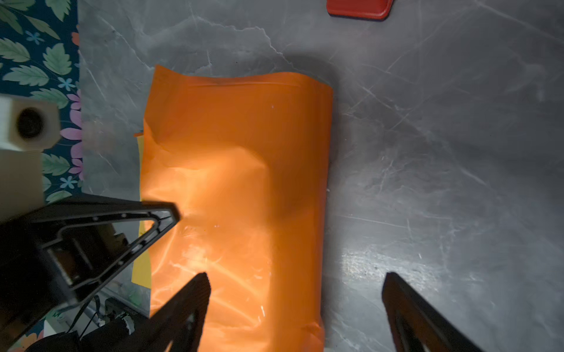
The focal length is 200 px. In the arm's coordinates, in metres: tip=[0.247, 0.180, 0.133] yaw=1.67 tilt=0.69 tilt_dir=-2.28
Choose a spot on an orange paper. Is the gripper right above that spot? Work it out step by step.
Orange paper: pixel (236, 155)
Where the gripper would land: (351, 224)
Error right in the picture ~ -0.062 m
Error up in the picture ~ 0.060 m
Picture right, in the arm's axes = (cos(yaw), sin(yaw)) = (cos(1.67), sin(1.67)) = (-0.099, 0.995)
Picture up, in the arm's axes = (-sin(yaw), cos(yaw)) = (-0.995, -0.099)
Move = error right * picture right + error up * picture up = -0.062 * (-0.099, 0.995) + 0.060 * (-0.995, -0.099) = (-0.054, -0.068) m
New position = tip + move = (0.247, 0.180) + (-0.054, -0.068) = (0.193, 0.112) m
Length of the move = sqrt((-0.054)**2 + (-0.068)**2) = 0.087 m
Lined up (within 0.02 m)? 0.087 >= 0.02, so no
